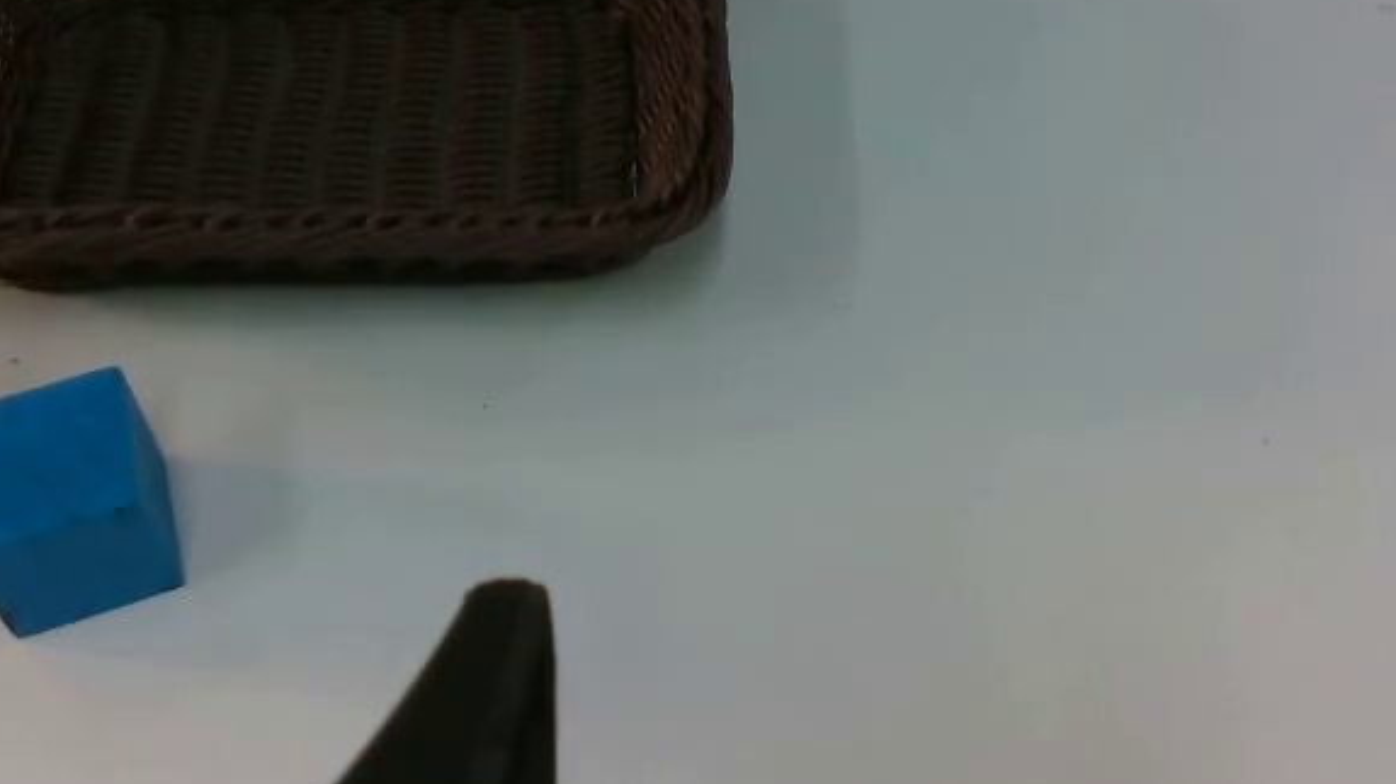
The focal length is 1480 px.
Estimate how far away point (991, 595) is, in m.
0.430
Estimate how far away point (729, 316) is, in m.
0.500
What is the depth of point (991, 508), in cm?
44.8
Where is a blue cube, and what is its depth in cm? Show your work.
Pixel: (64, 493)
Edge pixels: (27, 392), (91, 614)
Span in the image = √((91 − 27)² + (614 − 392)²) = 231 px
True span ≈ 6.7 cm
Depth = focal length × true span ÷ span in the image = 1480 × 6.7 ÷ 231 = 42.9 cm
